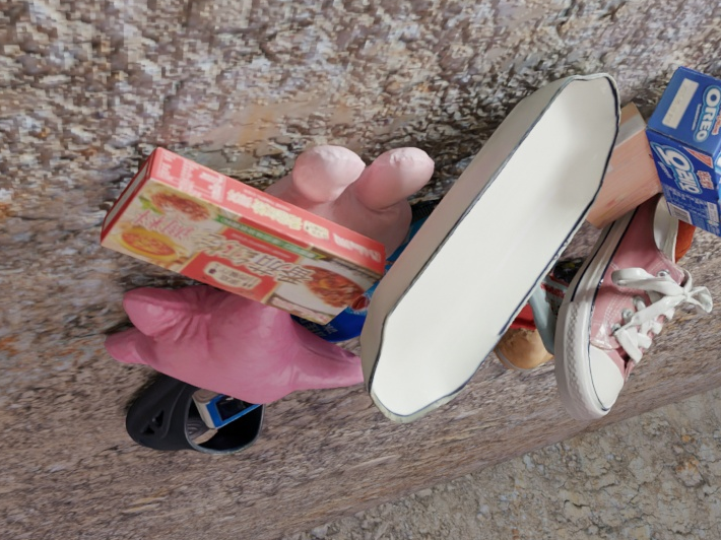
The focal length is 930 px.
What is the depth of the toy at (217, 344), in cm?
70.5
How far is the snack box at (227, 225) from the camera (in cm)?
55.9
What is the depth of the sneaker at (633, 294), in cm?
81.5
